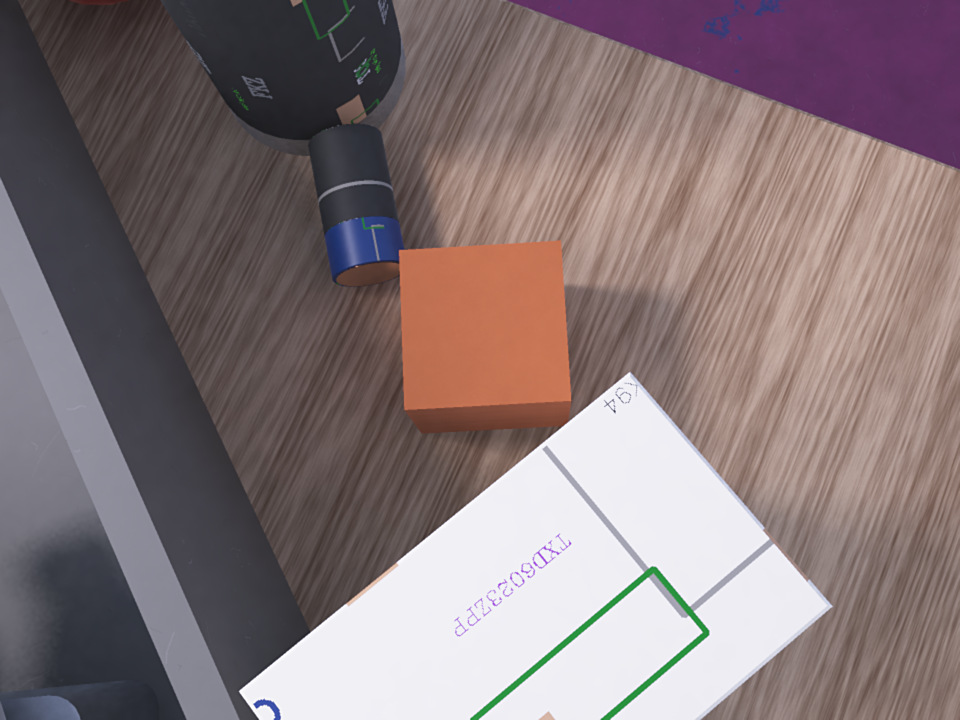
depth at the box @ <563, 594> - 0.22 m.
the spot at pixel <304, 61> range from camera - 0.35 m.
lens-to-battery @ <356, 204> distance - 0.38 m.
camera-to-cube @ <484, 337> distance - 0.35 m.
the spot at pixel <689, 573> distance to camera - 0.22 m.
